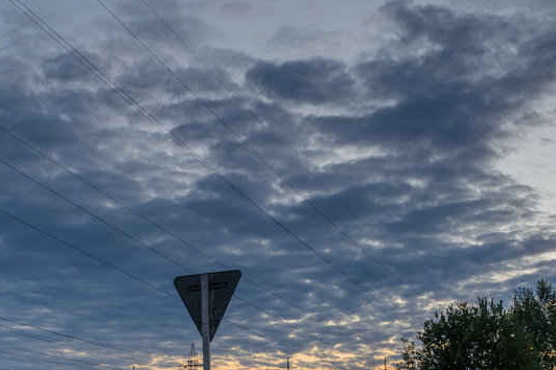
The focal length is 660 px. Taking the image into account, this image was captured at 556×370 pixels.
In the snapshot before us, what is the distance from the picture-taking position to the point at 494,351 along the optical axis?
3372 centimetres

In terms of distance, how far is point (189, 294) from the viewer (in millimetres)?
9793

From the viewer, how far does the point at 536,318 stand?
5466 centimetres

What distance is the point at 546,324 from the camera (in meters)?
54.3

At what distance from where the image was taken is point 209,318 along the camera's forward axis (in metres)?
9.59

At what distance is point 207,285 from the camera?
9629 mm

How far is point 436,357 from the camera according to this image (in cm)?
3445

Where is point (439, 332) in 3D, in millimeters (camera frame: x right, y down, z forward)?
(8138, 7750, 34771)

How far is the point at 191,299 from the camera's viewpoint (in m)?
9.79

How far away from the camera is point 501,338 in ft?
111
